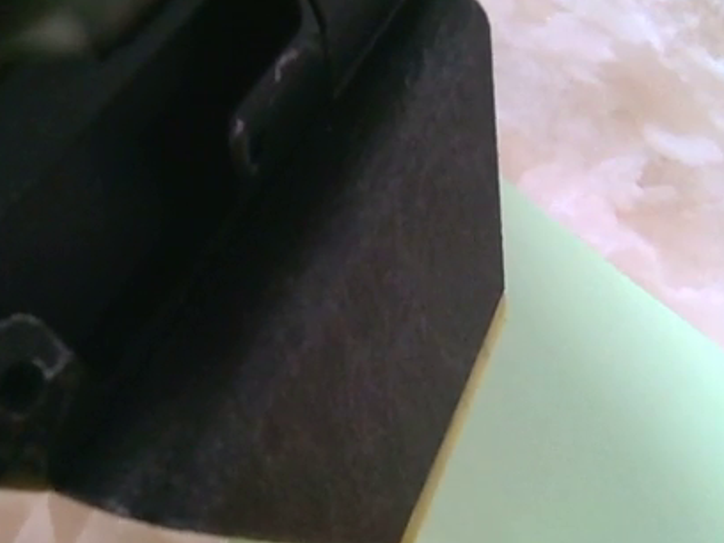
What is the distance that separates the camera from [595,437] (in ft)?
0.490

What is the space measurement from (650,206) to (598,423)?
78 millimetres

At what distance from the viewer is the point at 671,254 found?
0.630ft

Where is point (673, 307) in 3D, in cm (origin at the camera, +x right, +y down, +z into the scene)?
(7.9, 0.9, 17.9)

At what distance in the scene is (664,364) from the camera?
166 millimetres

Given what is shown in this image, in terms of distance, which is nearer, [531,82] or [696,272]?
[696,272]

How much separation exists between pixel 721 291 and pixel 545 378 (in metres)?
0.066

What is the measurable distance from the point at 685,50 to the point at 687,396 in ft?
0.504

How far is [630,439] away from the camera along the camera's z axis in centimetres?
15.1

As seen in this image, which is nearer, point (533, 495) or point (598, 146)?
point (533, 495)

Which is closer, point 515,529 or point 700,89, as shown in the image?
point 515,529

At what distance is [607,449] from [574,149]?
0.316 feet

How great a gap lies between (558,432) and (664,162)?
108 mm

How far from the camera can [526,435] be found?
0.146m

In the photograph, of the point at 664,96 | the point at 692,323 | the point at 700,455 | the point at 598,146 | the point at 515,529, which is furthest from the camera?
the point at 664,96

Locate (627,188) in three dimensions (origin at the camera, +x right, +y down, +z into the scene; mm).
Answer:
(75, -23, 205)

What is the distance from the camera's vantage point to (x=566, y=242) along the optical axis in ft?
0.604

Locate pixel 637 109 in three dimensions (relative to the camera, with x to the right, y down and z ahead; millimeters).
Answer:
(88, -51, 232)

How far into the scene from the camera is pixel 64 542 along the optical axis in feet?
0.363

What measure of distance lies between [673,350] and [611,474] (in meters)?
0.042

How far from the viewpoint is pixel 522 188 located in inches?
7.63

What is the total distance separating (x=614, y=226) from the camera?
194 millimetres

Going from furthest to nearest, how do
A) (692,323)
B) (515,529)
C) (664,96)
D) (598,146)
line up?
(664,96) > (598,146) > (692,323) > (515,529)
